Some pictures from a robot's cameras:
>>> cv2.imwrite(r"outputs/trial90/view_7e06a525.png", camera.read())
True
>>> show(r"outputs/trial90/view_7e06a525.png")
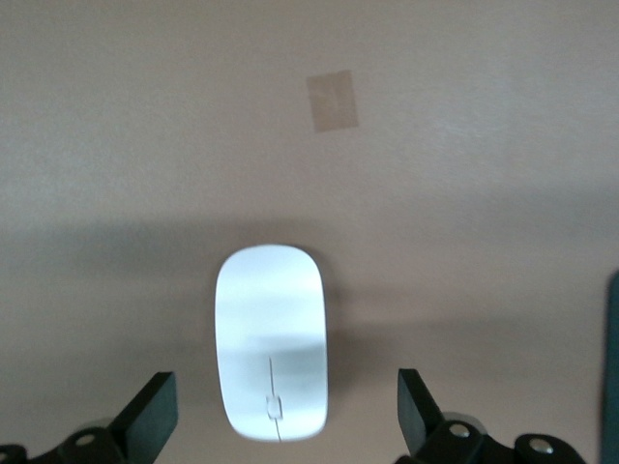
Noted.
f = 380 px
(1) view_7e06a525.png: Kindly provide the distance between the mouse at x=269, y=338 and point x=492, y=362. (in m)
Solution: Approximately 0.129 meters.
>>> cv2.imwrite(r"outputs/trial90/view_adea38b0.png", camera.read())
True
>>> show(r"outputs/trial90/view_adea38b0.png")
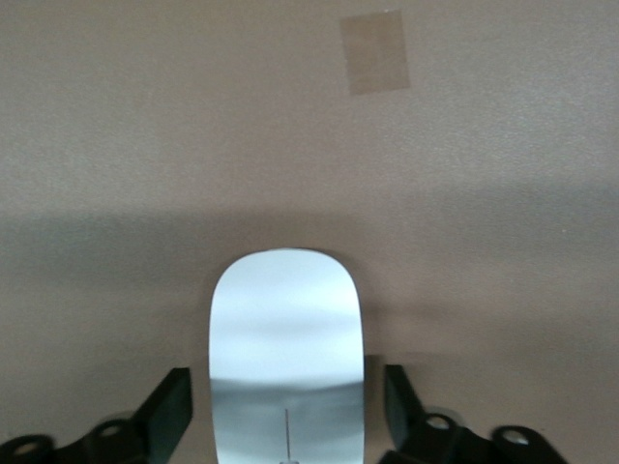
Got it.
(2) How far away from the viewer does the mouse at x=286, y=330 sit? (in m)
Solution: Approximately 0.143 meters.
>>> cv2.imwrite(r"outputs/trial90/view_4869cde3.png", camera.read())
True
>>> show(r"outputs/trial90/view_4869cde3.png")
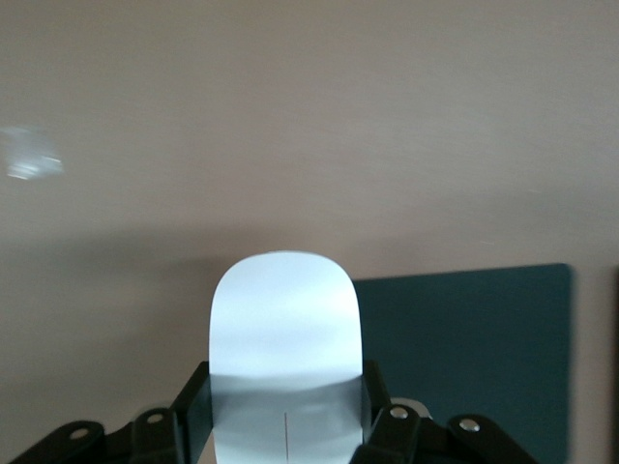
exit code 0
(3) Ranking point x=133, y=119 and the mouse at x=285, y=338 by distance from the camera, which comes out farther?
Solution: Point x=133, y=119.
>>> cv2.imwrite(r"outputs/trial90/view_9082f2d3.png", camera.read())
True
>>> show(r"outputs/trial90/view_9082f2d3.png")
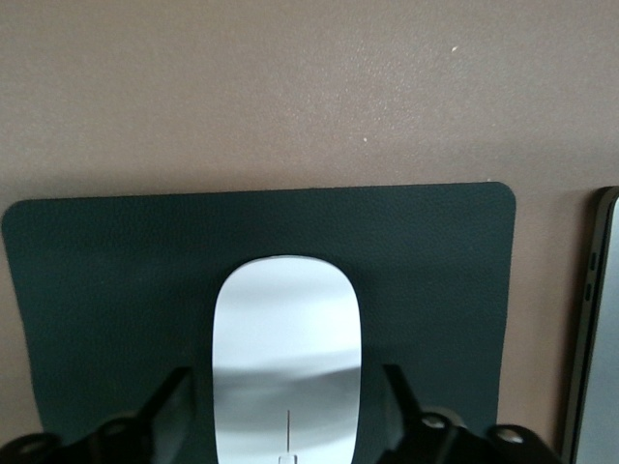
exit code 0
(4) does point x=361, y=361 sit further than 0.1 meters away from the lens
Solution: Yes.
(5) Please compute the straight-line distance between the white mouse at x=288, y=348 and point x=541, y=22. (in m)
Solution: Approximately 0.165 meters.
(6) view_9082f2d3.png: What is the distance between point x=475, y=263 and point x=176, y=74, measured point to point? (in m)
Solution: Approximately 0.145 meters.
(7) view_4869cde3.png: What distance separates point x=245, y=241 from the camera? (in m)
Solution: Approximately 0.246 meters.
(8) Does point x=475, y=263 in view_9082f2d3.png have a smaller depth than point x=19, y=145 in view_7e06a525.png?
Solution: Yes.
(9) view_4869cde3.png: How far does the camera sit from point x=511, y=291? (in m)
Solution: Approximately 0.267 meters.
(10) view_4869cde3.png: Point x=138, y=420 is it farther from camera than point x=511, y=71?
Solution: No.
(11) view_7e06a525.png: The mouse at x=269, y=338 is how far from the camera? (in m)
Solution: Approximately 0.200 meters.
